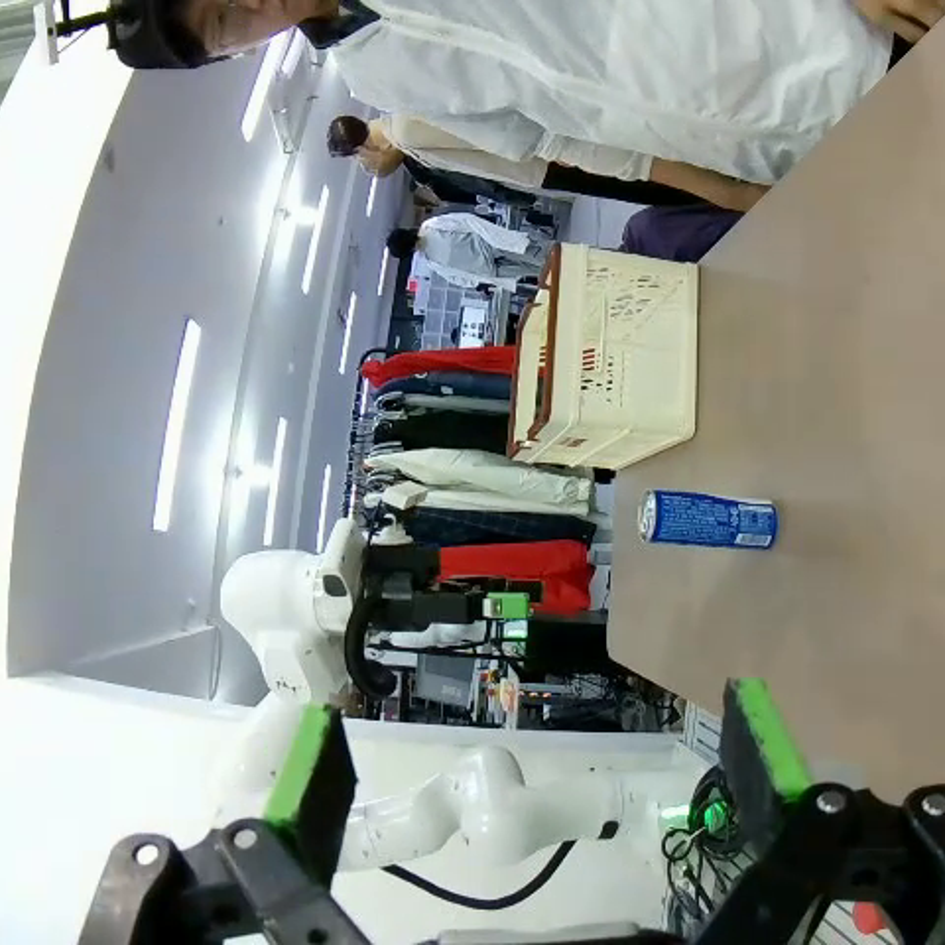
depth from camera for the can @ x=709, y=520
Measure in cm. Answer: 68.1cm
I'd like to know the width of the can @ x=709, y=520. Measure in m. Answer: 0.050m
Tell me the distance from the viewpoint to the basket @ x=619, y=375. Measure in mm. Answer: 910mm
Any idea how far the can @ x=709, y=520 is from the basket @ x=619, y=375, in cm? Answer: 29.7cm
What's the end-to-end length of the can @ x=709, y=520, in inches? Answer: 5.5in
